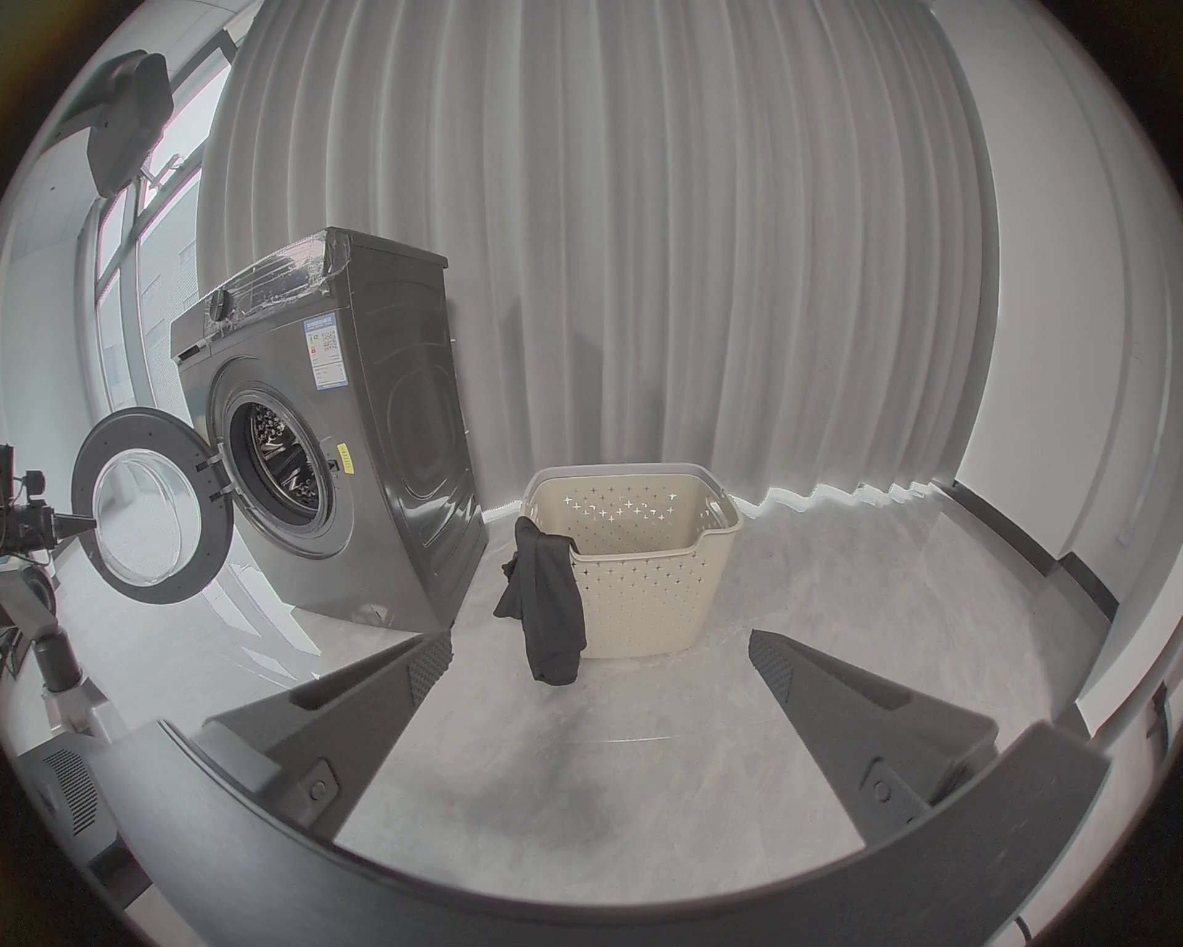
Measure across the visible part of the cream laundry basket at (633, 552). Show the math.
Real size ≈ 41.8 cm
Edges: (630, 464), (637, 656)
Apparent size = √((637 - 630)² + (656 - 464)²) = 192 px
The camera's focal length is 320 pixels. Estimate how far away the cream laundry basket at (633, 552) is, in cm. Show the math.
Distance = focal length · real size / apparent size = 320 · 41.8 / 192 = 69.7 cm
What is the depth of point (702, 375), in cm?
93.6
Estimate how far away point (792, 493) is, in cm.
117.6
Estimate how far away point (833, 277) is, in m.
0.781
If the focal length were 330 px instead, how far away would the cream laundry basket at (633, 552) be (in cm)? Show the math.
Distance = focal length · real size / apparent size = 330 · 41.8 / 192 = 71.8 cm
